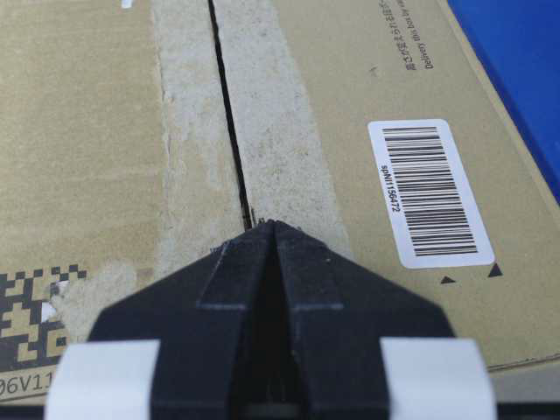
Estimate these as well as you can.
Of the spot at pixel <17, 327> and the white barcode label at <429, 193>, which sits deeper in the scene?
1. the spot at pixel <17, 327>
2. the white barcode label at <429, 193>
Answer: 2
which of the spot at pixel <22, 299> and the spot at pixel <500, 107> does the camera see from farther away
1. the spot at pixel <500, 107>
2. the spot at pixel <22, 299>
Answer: 1
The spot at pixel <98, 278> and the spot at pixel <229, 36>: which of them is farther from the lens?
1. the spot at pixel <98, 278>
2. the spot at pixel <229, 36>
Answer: 2
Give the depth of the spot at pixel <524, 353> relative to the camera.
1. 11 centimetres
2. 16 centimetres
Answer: 2
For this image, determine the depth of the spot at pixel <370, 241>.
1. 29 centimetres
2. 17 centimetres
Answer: 2
